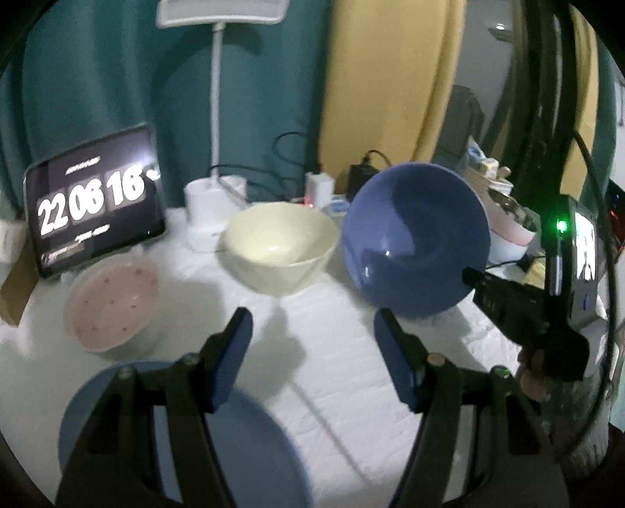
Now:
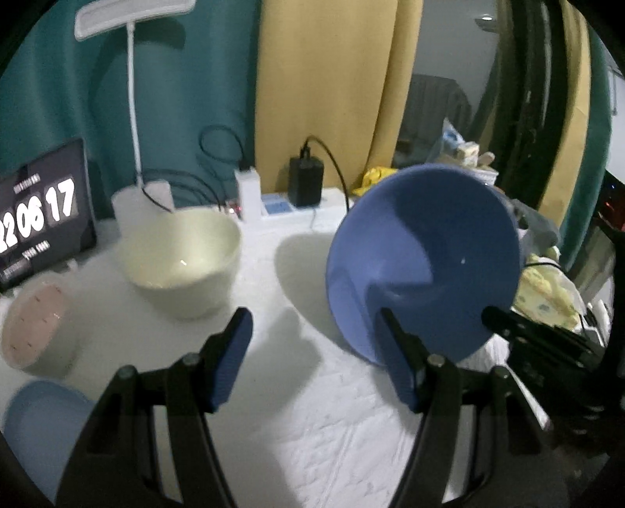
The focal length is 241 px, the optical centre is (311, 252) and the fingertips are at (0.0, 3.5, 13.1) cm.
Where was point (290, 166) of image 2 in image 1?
[350, 172]
